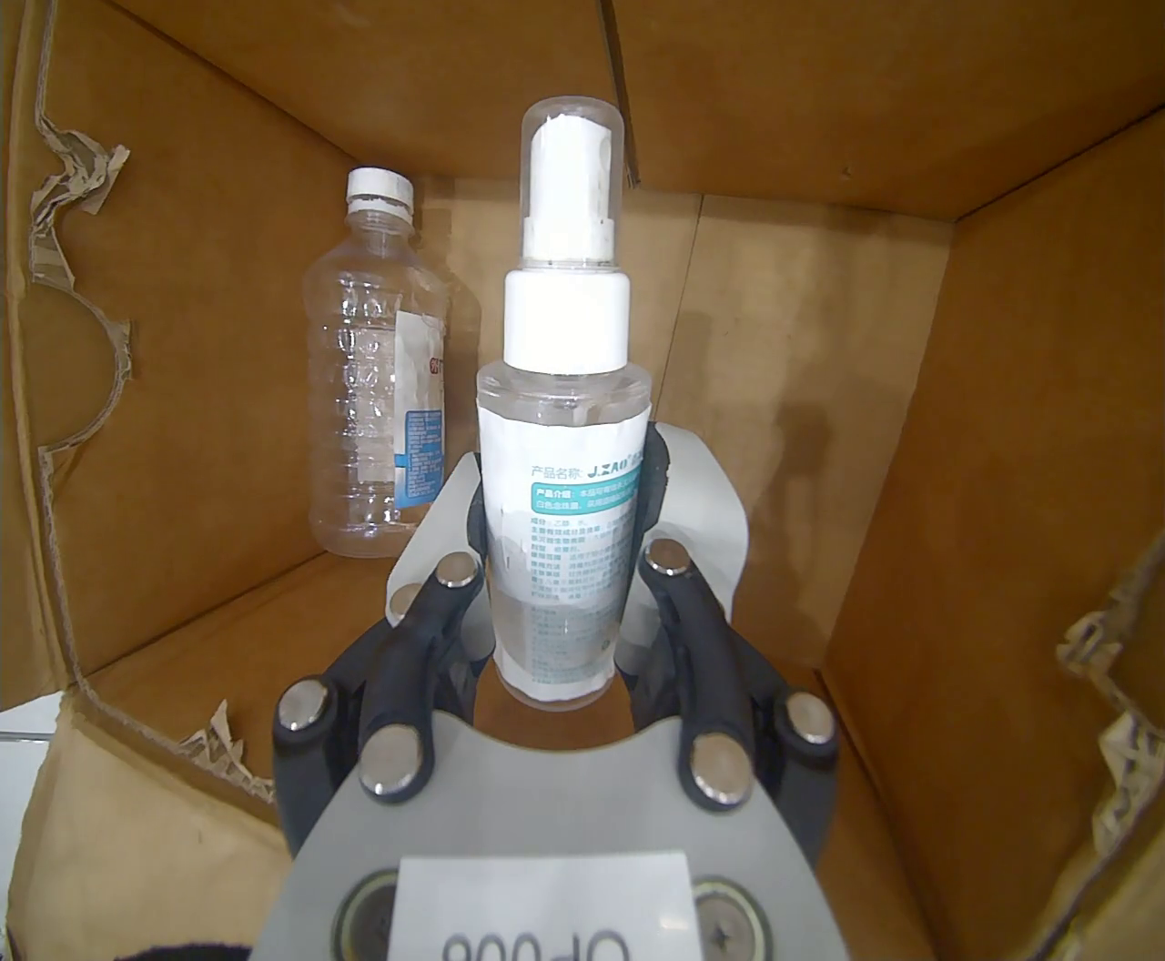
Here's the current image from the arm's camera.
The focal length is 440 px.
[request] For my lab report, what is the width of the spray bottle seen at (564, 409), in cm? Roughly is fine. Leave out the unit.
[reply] 4
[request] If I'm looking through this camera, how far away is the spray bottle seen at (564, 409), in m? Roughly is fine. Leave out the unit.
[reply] 0.08
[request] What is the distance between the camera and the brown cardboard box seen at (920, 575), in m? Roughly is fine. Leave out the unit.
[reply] 0.16
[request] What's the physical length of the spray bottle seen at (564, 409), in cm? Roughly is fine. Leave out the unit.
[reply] 14
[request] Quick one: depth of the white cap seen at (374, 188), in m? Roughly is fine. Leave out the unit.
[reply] 0.19
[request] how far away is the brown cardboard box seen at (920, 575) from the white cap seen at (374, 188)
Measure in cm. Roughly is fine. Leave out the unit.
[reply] 28
